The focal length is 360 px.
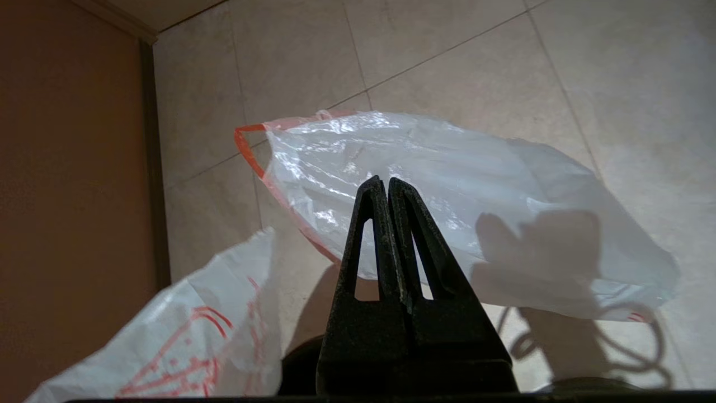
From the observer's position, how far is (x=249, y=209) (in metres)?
0.786

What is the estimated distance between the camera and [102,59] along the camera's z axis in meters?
0.912

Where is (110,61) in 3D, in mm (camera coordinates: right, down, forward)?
(-644, -367, 929)

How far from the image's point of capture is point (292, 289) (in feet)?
2.316

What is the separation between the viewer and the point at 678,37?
18.94 inches

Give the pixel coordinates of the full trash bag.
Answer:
[448,184]

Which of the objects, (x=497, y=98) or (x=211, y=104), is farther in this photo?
(x=211, y=104)

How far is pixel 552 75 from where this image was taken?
546 mm

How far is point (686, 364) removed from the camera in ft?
1.426

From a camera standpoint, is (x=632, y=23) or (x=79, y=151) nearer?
(x=632, y=23)

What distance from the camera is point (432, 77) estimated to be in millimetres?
636

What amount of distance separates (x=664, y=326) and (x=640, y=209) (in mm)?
149

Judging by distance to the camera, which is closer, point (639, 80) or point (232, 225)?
point (639, 80)

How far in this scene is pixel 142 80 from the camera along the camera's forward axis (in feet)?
3.270

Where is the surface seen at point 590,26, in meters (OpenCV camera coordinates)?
(0.348, -0.264, 0.531)

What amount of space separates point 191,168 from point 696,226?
95.6 centimetres

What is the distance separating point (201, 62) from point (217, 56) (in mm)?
59

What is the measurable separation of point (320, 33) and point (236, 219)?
44.1 cm
